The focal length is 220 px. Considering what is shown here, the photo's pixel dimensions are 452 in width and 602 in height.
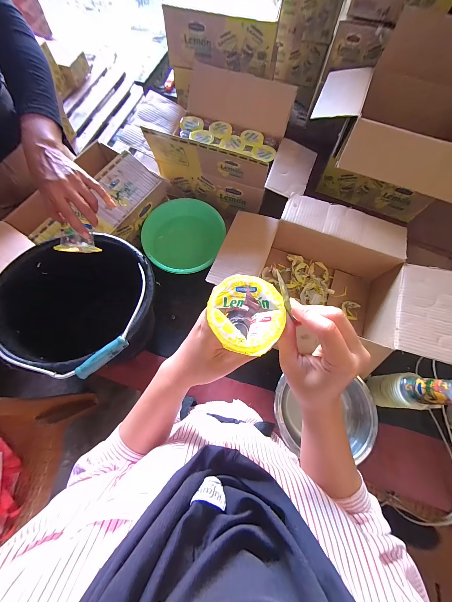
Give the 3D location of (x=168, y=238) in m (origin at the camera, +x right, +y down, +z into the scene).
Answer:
(-0.175, -0.188, 0.668)

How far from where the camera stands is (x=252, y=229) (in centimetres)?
58.1

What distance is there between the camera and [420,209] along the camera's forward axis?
72.9cm

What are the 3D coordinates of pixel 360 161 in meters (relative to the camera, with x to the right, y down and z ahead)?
(0.323, -0.337, 0.533)

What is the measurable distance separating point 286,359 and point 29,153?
1.715ft

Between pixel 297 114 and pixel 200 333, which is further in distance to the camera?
pixel 297 114

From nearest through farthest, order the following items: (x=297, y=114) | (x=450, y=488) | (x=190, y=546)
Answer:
(x=190, y=546) < (x=450, y=488) < (x=297, y=114)

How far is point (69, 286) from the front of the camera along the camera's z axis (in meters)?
0.495

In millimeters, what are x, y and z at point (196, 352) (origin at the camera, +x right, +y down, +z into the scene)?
(-31, 54, 230)

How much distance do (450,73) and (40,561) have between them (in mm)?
1218

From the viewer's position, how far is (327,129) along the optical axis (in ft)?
2.663

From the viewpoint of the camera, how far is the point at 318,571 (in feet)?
0.490

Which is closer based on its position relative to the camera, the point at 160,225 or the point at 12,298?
the point at 12,298

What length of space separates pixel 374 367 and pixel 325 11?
3.926ft

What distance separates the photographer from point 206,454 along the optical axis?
0.206 metres

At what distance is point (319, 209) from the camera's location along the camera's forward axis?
0.615 metres

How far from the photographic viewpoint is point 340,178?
738 mm

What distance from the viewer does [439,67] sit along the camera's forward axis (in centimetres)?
61.3

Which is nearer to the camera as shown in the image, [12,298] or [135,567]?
[135,567]

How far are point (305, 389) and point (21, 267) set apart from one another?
533 mm

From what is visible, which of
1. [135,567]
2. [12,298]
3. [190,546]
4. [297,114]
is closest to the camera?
[135,567]

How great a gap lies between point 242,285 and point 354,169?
1.796 feet

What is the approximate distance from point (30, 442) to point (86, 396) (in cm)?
22.4
